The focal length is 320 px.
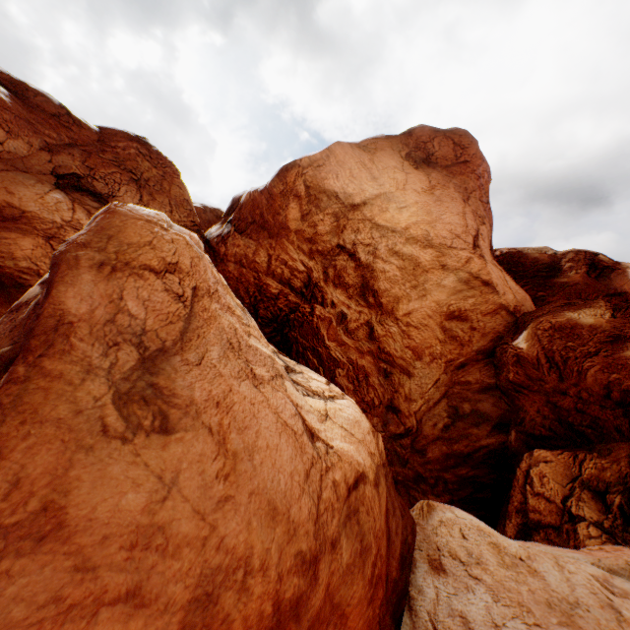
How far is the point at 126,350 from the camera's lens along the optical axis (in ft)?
14.5

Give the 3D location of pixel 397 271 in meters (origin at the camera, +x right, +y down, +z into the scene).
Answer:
(4.16, -2.22, 15.95)

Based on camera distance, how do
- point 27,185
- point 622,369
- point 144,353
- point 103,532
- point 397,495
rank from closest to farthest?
point 103,532, point 144,353, point 397,495, point 622,369, point 27,185

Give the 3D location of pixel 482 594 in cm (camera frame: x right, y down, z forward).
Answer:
(323, 537, 607)

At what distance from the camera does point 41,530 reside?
2896 millimetres

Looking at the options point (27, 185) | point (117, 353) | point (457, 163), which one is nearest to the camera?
point (117, 353)

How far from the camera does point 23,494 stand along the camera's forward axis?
2.95 metres

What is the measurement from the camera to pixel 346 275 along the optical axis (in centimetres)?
1722

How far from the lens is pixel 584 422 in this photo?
13703 mm

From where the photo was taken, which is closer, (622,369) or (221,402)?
(221,402)

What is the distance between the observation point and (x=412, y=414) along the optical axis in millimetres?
16047

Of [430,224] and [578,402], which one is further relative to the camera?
[430,224]

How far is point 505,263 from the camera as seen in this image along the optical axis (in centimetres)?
3144

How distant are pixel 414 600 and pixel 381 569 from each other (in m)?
1.46

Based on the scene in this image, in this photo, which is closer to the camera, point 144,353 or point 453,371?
point 144,353

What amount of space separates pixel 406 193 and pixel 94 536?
58.8 feet

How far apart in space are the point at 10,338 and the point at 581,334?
18847mm

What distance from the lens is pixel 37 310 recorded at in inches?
189

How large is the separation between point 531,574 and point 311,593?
481 cm

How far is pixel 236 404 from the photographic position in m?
4.96

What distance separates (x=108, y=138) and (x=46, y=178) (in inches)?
300

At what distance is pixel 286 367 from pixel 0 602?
20.1ft

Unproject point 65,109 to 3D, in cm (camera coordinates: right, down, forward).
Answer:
(-1586, -1304, 2002)
